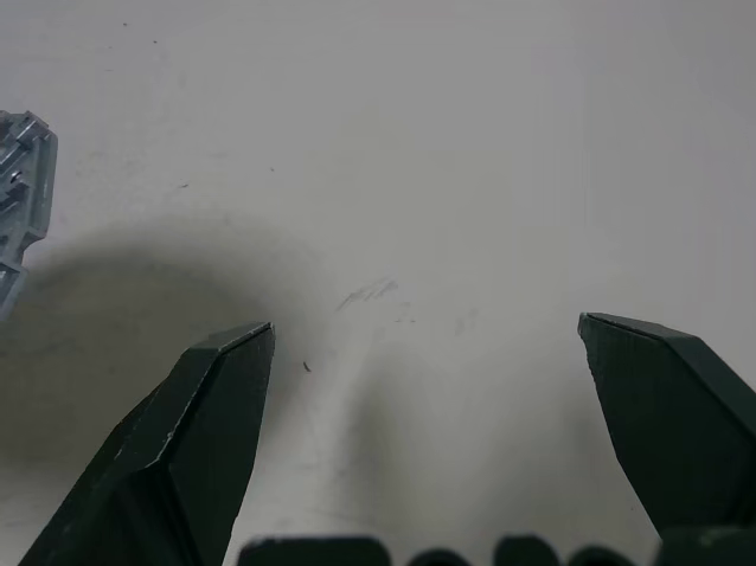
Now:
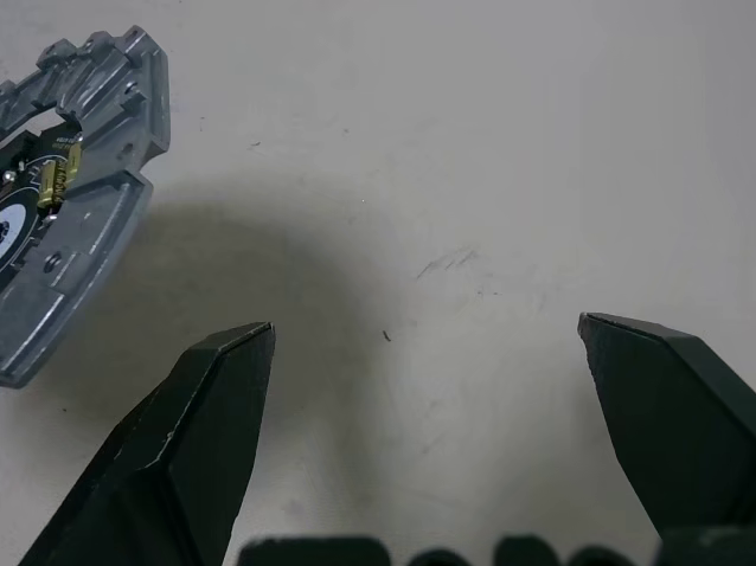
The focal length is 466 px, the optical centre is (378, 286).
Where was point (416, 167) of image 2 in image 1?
[339, 201]
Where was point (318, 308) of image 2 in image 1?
hidden
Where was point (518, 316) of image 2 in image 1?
[435, 341]
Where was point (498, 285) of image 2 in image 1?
[416, 312]
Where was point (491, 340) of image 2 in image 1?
[408, 365]
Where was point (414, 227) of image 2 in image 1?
[335, 260]
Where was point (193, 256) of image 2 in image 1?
[118, 299]
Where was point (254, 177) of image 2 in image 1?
[180, 218]
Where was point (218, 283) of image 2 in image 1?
[142, 325]
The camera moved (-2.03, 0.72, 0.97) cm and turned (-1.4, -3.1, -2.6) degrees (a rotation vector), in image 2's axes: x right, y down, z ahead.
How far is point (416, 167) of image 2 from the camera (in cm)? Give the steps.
In image 1: (339, 201)
Lens distortion: small
Corrected for the turn = (339, 201) rotated by (1.4, 3.1, 2.6) degrees = (368, 188)
Disparity in x = 368 - 416 = -48 px
Pixels from centre = 368 - 378 = -10 px
Depth = (focal length * move right - pixels from centre * move ahead) / disparity = (466 * (-2.03) - (-10) * 0.97) / (-48) = (-945.98 - (-9.7)) / (-48) = -936.28 / (-48) = 19.5 cm
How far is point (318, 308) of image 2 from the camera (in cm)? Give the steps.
In image 1: hidden, so can't triangulate
Depth by eye ~ 15.9 cm
